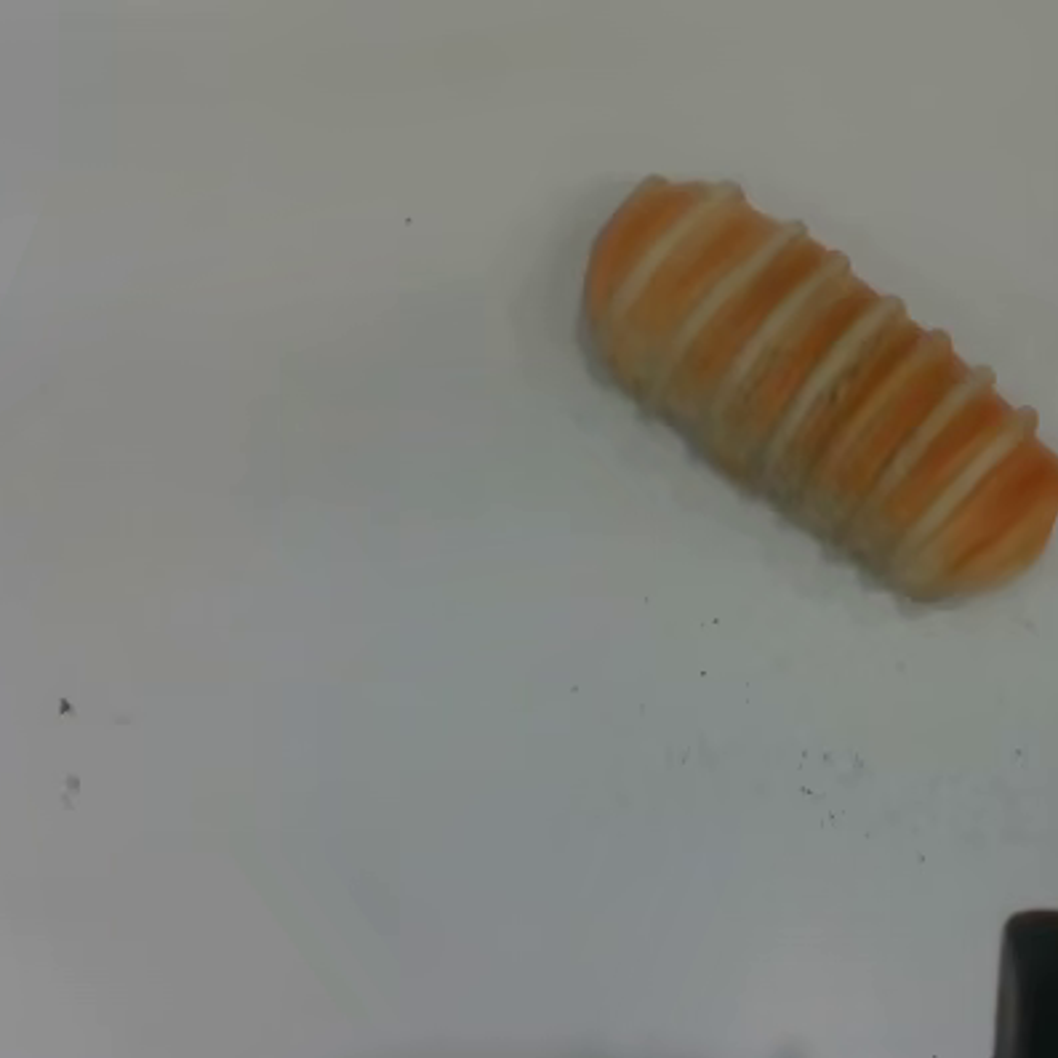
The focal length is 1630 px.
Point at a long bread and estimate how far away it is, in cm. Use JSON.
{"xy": [827, 387], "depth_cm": 41.6}
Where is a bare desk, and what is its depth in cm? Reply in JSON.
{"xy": [291, 534], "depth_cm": 43.6}
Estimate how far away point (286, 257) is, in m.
0.455
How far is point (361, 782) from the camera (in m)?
0.422
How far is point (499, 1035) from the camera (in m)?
0.409
